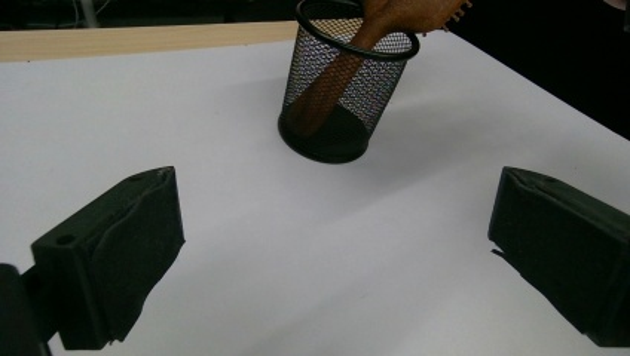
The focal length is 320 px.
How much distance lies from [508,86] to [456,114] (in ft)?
0.53

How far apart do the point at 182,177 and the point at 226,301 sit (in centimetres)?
9.3

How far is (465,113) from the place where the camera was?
0.38m

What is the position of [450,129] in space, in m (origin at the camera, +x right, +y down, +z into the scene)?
(0.148, -0.051, 0.346)

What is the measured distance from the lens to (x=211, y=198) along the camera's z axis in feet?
0.70

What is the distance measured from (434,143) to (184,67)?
256mm

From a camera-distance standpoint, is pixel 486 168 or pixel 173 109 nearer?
pixel 173 109

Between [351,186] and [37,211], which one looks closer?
[37,211]

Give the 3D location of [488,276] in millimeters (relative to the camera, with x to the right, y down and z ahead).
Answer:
(122, 69, 222)

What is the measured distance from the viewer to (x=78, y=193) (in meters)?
0.19

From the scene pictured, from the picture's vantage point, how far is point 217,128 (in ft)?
0.86

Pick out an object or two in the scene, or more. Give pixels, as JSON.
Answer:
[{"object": "black metal mesh cup", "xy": [343, 89]}]

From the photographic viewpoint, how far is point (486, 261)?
231mm

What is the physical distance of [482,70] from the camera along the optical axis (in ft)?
1.57

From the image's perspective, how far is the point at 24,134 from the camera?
21.3 cm

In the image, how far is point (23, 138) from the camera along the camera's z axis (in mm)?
210

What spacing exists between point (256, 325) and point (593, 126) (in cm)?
51.4

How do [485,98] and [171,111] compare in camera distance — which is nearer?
[171,111]
